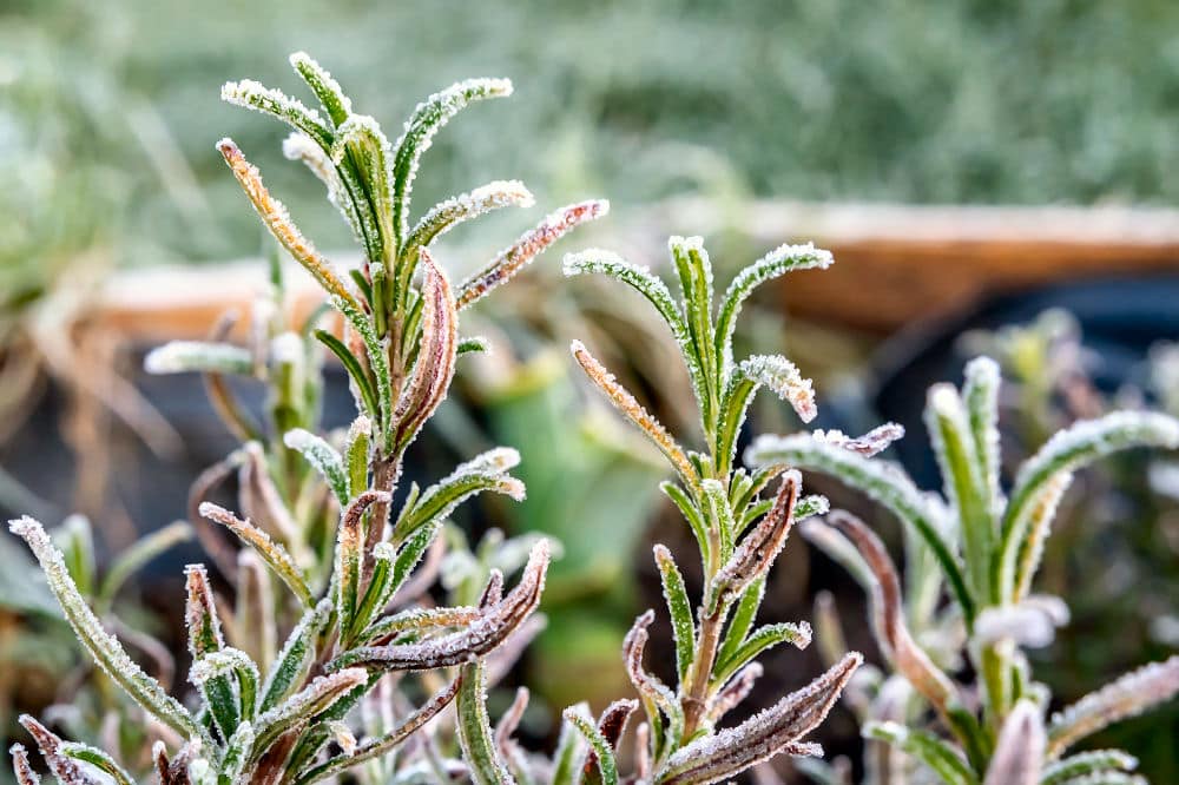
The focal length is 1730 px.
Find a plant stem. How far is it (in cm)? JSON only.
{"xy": [702, 672], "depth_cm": 22.6}
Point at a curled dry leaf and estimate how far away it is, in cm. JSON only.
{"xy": [463, 639], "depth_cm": 20.3}
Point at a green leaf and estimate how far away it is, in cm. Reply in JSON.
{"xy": [875, 488], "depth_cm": 22.8}
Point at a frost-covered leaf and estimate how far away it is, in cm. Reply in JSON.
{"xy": [100, 637], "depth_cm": 21.2}
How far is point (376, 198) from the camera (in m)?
0.216
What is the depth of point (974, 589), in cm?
24.2
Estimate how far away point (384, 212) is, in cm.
21.7
